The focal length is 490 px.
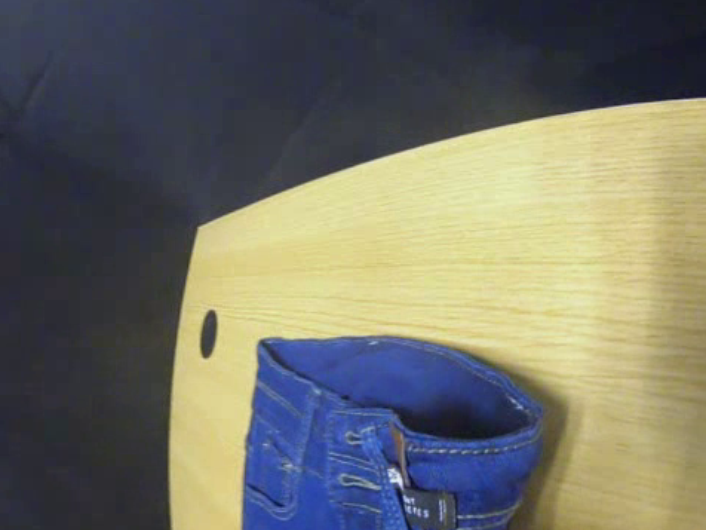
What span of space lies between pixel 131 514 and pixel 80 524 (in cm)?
8.7

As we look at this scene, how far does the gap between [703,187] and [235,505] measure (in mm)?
446

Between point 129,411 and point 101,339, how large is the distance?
0.395 feet

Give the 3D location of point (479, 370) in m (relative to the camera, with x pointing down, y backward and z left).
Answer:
(0.050, -0.190, -0.053)

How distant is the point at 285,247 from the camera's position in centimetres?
41.2

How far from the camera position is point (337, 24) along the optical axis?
1.944 feet

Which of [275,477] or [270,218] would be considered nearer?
[275,477]

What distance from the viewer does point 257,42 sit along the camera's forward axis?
22.85 inches

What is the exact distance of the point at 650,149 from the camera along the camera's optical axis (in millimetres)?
162

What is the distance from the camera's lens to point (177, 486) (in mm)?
565

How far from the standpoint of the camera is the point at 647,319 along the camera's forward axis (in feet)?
0.472

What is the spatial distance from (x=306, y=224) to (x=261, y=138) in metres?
0.338

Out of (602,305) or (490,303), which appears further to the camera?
(490,303)

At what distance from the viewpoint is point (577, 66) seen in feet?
2.256

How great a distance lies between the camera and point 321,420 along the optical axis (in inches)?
10.45

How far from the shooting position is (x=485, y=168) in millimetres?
238

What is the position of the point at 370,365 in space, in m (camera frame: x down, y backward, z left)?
(0.062, -0.255, -0.009)

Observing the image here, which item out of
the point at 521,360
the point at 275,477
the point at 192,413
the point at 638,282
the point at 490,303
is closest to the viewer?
the point at 638,282

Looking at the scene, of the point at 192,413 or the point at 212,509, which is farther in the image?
the point at 192,413

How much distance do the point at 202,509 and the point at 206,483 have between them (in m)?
0.049

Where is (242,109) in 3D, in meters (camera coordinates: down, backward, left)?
(-0.254, -0.631, 0.162)

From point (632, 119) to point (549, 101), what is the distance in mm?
658

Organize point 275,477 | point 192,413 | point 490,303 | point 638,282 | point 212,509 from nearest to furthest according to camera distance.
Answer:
point 638,282 → point 490,303 → point 275,477 → point 212,509 → point 192,413
